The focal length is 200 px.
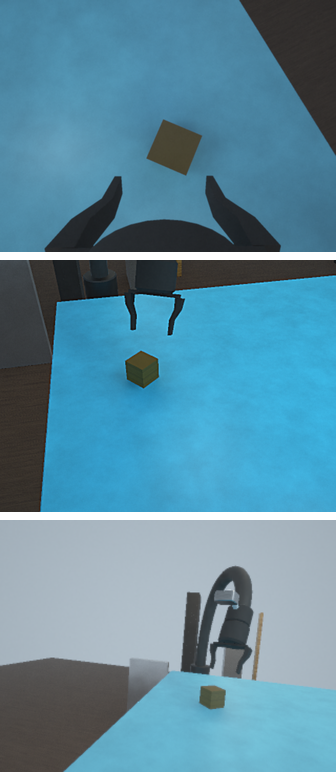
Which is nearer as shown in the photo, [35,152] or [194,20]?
[35,152]

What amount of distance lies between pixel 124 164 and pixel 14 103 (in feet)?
0.501

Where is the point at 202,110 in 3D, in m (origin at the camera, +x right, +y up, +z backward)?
(0.042, 0.019, -0.244)

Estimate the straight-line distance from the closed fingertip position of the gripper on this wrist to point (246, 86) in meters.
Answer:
0.167

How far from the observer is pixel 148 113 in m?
0.243

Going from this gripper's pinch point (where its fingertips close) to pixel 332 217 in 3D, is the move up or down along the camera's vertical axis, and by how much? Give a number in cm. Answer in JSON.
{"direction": "down", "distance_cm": 6.0}

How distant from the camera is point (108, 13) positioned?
10.24 inches

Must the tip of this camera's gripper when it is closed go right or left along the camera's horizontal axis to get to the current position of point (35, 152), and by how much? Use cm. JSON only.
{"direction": "left", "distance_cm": 15.2}

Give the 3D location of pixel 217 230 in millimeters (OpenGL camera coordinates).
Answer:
(56, -117, -226)

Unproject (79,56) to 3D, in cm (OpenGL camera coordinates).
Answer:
(-11.0, 8.7, -25.2)

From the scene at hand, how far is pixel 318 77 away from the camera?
1198mm

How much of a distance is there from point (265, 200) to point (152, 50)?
0.739ft

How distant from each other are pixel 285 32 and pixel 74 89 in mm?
1396

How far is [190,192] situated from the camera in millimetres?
232

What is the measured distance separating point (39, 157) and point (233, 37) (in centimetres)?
27.8

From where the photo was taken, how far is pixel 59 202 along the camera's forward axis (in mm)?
229

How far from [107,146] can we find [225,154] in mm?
139

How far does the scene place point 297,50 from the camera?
121.9 centimetres

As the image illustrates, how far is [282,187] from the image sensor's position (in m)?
0.233

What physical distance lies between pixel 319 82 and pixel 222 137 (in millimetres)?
1293

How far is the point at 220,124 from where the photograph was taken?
24.2 centimetres

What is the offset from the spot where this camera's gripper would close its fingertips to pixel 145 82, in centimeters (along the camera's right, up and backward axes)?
(-2.5, 9.8, -9.6)

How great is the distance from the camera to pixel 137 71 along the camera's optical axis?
0.820 ft
